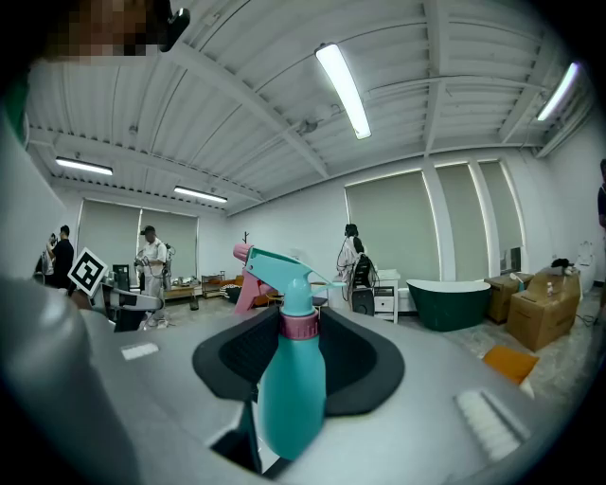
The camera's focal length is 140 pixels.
Estimate depth: point (200, 224).
(A) 2.44 m
(B) 3.88 m
B
Is the separation between point (246, 229) and the camera under 8 m?
(A) Yes
(B) No
A
Camera-to-point (295, 125) range?
(A) 2.35 m
(B) 0.90 m
(C) 1.45 m
(D) 0.55 m
C
depth of point (267, 173)
(A) 2.75 m
(B) 5.79 m
A
